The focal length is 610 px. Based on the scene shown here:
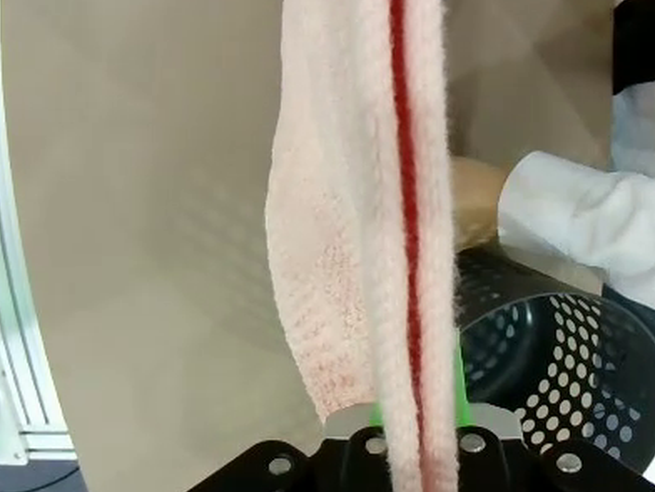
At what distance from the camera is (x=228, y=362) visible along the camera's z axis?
59.0 centimetres

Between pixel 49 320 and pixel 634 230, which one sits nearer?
pixel 634 230

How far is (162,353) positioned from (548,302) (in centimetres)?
39.2

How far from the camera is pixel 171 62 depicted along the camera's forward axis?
50.3cm

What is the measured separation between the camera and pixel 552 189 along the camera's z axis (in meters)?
0.430

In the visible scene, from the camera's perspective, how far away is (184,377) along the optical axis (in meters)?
0.591

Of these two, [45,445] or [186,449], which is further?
[45,445]

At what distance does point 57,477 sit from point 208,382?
1.360m

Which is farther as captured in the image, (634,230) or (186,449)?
(186,449)

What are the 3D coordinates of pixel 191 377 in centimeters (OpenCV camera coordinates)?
(-13.9, 13.2, 59.1)

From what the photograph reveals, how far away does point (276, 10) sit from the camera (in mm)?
499

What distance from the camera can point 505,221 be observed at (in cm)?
46.3

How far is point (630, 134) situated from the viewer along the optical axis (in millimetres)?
550

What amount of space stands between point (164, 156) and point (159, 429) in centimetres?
28.5

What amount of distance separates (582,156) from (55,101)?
51.2cm

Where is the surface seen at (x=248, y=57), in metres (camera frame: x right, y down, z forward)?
(-0.072, -0.163, 0.509)

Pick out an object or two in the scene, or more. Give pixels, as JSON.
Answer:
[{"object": "towel", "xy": [363, 138]}]

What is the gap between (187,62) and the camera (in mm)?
505
